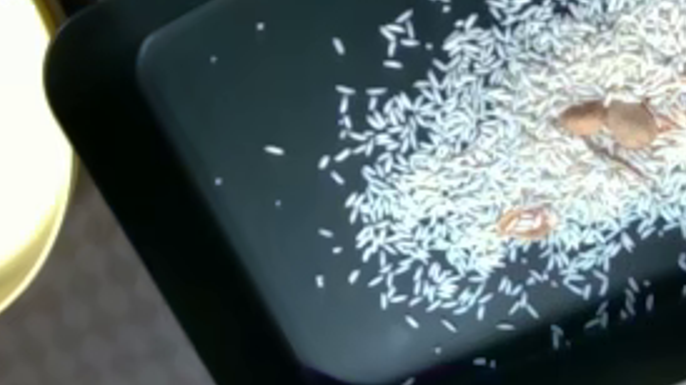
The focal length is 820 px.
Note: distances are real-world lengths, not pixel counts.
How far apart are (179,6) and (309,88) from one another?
0.171 feet

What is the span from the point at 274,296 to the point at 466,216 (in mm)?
82

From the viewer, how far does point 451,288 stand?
29.6 cm

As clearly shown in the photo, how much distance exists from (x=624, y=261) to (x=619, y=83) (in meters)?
0.064

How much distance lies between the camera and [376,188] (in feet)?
0.963

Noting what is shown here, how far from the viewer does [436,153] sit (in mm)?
284

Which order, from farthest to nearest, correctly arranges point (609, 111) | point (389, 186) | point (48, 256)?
point (48, 256) → point (389, 186) → point (609, 111)

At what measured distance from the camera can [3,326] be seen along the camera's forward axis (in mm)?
349

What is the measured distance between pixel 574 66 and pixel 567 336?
0.099 metres

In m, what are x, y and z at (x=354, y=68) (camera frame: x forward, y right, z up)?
(0.285, 0.005, 0.043)

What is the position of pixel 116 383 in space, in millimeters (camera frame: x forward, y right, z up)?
(343, -89, -78)

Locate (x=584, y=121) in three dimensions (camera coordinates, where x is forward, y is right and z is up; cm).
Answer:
(26.2, 8.0, 2.4)

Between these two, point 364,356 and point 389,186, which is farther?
point 364,356

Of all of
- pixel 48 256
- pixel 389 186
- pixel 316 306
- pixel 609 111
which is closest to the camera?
pixel 609 111

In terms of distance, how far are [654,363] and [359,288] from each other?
0.110 metres

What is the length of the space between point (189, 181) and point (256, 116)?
36 mm

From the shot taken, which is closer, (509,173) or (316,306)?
(509,173)

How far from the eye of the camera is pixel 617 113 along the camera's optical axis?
0.848 feet

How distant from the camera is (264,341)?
31.5 cm

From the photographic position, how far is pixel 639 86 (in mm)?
255

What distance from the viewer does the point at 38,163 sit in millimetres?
322

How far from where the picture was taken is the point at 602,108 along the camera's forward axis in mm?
260

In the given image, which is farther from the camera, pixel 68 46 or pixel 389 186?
pixel 389 186
